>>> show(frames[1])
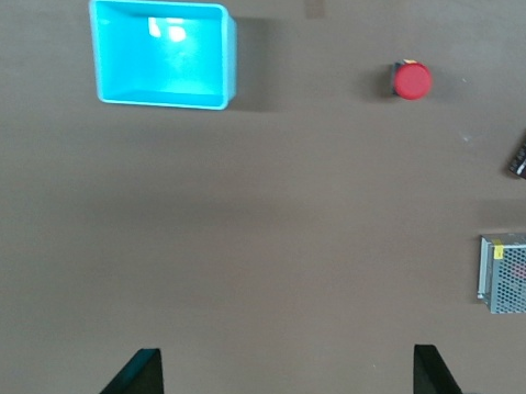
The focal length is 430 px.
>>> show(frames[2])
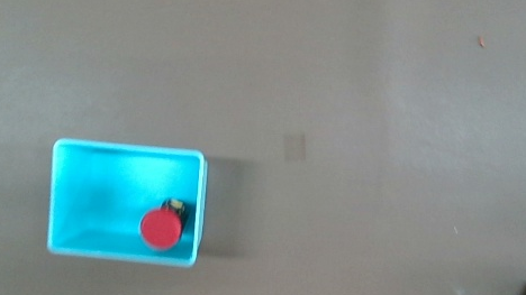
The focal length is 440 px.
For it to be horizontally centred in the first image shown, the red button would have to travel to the left.
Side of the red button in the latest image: left.
